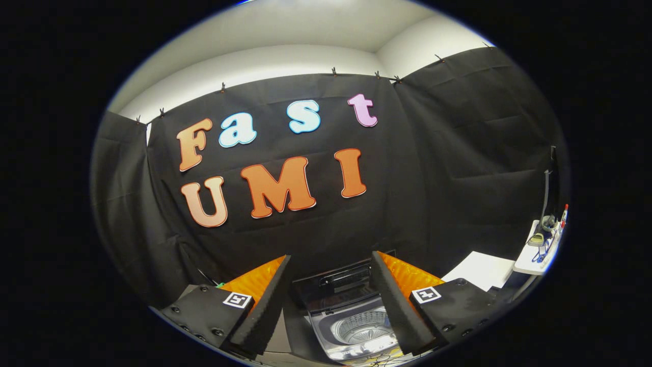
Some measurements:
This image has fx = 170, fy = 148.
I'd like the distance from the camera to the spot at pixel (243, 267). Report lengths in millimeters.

872 millimeters.

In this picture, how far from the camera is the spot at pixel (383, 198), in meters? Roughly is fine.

1.05 meters.

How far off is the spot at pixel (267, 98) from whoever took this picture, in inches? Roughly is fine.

33 inches.

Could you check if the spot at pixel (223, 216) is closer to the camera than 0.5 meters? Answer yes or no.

No.

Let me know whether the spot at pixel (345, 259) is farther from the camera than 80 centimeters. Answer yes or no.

Yes.

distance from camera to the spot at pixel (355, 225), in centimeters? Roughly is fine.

101 centimeters.

